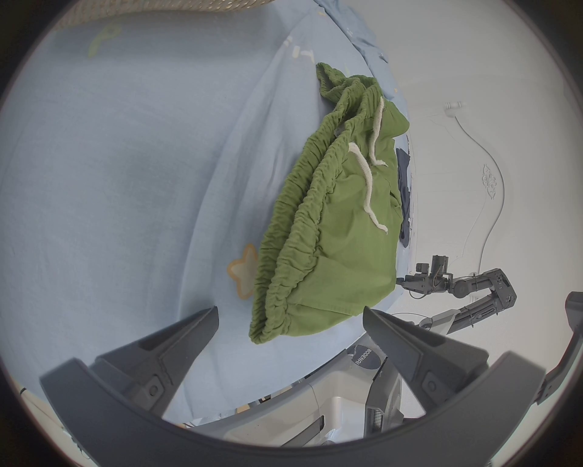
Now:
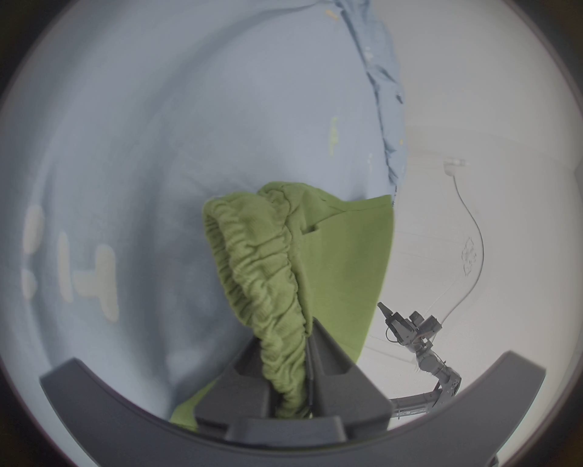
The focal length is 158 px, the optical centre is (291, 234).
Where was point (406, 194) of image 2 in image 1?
[418, 142]
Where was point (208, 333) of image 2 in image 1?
[327, 109]
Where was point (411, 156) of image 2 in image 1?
[414, 110]
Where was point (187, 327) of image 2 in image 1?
[321, 98]
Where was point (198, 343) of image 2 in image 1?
[324, 109]
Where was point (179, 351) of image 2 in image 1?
[318, 106]
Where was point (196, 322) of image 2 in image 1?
[323, 99]
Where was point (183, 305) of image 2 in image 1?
[319, 89]
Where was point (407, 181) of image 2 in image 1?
[416, 131]
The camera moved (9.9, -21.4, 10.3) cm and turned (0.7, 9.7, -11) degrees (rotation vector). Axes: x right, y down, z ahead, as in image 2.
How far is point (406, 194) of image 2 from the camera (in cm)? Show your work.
In image 1: (418, 142)
Lens distortion: too large to triangulate
Depth by eye ≈ 92.0 cm
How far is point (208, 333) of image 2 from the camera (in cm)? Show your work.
In image 1: (327, 109)
Lens distortion: too large to triangulate
Depth by eye ≈ 8.0 cm
